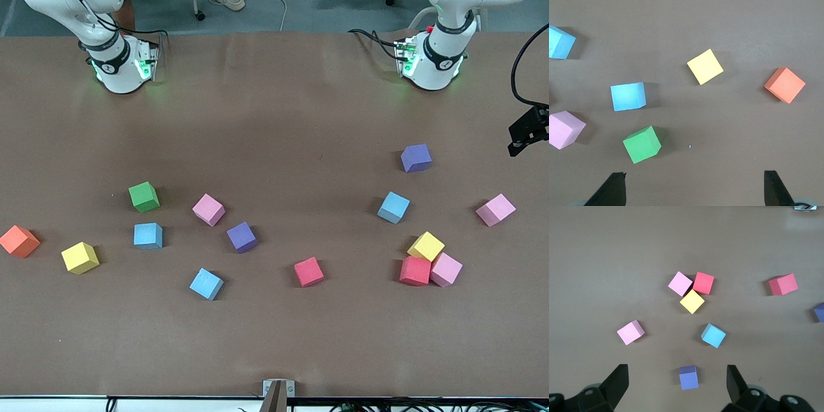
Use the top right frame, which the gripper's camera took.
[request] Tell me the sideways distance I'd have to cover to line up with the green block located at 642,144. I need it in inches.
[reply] Left by 5.7 inches
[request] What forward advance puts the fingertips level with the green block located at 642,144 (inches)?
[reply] 14.9 inches
